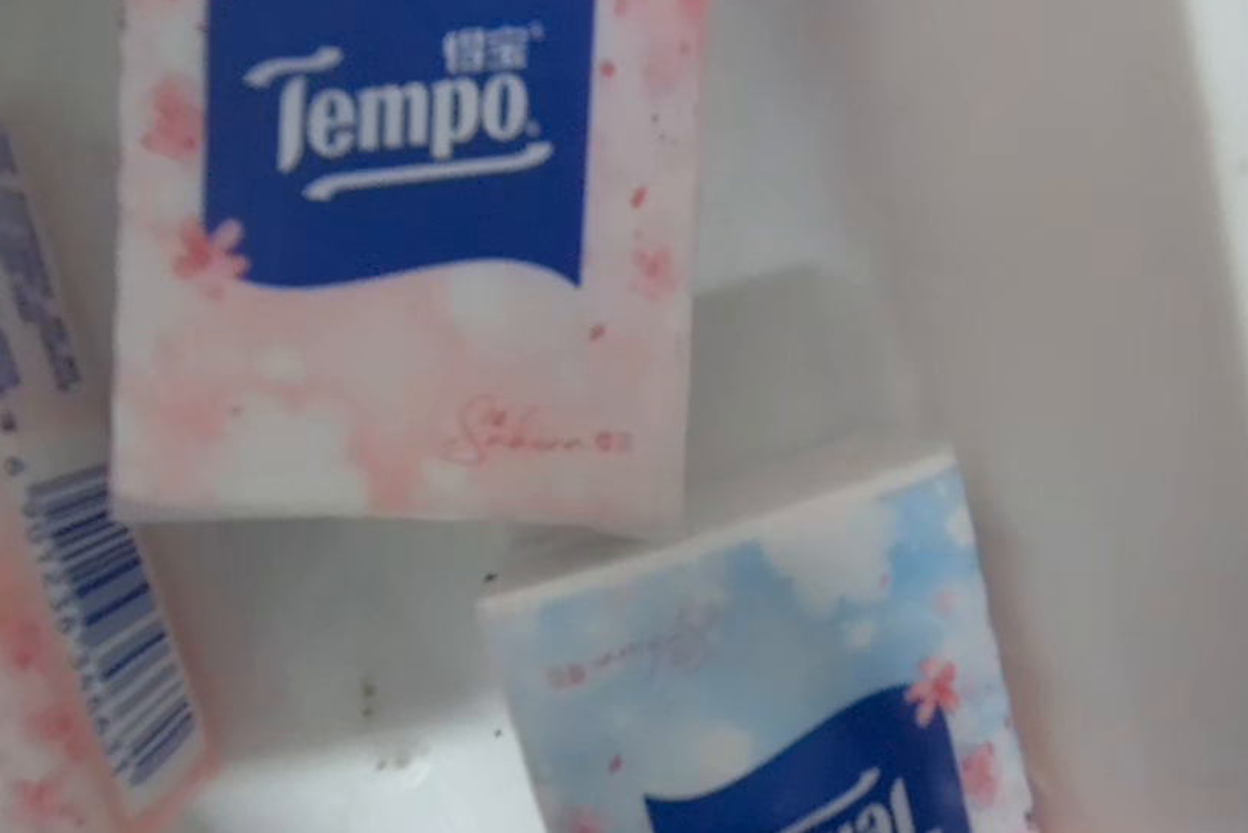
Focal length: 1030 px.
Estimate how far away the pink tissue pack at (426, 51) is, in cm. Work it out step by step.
Physical span ≈ 4.9 cm
Edge pixels: (121, 43), (699, 60)
Apparent span = sqrt((699 - 121)^2 + (60 - 43)^2) = 578 px
Distance from the camera = focal length * physical span / apparent span = 1030 * 4.9 / 578 = 8.7 cm
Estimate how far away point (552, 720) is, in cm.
10.4
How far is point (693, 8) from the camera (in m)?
0.097
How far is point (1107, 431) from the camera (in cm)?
9.0
